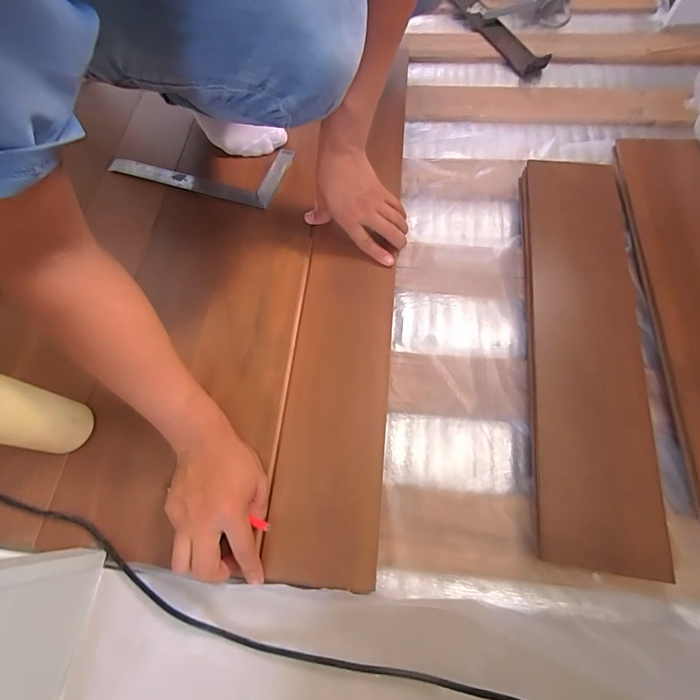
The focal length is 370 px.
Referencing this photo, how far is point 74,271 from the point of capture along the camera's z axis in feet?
1.02

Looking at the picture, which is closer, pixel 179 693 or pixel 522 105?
pixel 179 693

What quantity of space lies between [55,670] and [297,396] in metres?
0.34

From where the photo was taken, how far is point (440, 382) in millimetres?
467

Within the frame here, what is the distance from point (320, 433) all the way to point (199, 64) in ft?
1.25

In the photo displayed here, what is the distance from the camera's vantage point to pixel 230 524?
1.183 feet

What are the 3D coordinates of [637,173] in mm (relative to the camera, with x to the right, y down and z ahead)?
(422, -259, 544)

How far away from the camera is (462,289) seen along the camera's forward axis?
528 mm

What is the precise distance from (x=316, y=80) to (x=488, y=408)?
1.279ft

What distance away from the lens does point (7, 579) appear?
1.059 feet

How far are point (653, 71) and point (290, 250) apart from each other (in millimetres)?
744

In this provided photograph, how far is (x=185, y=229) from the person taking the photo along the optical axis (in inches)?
23.02

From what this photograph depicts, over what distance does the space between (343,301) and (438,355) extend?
0.14m

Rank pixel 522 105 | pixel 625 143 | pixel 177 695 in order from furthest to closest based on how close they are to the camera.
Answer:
pixel 522 105 → pixel 625 143 → pixel 177 695

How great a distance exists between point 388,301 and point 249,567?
34.4 centimetres

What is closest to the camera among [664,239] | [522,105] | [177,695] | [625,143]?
[177,695]

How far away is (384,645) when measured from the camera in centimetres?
36.1

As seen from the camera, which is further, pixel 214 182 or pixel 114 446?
pixel 214 182

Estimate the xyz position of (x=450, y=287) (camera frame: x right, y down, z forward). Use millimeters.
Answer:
(144, -90, 532)

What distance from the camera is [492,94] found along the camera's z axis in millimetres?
671

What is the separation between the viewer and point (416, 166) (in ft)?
2.00

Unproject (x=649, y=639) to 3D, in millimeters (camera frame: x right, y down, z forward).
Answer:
(279, 269, 345)

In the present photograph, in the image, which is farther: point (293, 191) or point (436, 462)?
point (293, 191)
